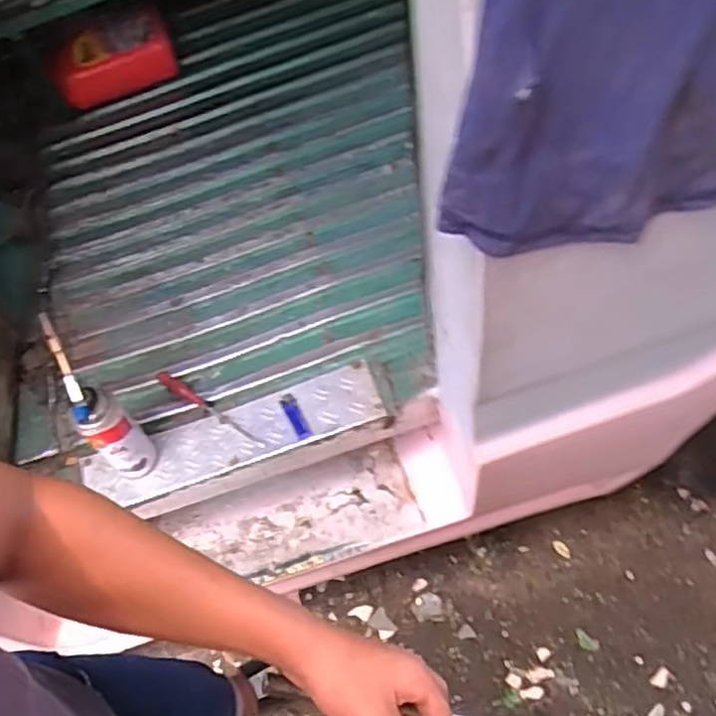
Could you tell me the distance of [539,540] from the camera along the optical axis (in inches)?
53.44

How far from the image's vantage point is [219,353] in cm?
107.3

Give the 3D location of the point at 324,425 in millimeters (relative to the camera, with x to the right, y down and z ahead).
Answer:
(-50, 99, 973)

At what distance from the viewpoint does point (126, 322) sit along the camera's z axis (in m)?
1.12

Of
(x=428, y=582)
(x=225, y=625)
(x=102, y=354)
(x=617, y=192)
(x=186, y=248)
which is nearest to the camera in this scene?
(x=225, y=625)

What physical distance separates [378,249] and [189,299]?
1.075 ft

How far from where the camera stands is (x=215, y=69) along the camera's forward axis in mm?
1428

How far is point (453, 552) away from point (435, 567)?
0.05 meters

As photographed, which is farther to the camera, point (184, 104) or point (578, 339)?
point (184, 104)

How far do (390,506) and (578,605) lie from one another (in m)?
0.47

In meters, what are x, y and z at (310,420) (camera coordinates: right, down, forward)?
(-0.071, 0.093, 0.984)

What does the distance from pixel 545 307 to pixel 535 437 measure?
0.916 ft

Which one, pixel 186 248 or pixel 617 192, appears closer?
pixel 617 192

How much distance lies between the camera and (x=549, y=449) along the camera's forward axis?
35.94 inches

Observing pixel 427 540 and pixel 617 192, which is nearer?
pixel 617 192

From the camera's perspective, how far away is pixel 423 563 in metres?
1.34

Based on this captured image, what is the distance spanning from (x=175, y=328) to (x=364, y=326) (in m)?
0.32

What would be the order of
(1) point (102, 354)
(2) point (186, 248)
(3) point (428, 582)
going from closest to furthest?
(1) point (102, 354) < (2) point (186, 248) < (3) point (428, 582)

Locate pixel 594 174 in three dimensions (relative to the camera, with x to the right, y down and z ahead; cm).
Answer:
(17.0, -13.2, 52.0)

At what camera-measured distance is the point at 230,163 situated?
1297 millimetres

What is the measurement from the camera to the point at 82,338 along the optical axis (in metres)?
1.09

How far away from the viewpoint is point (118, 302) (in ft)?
3.78

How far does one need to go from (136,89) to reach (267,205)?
1.510 ft
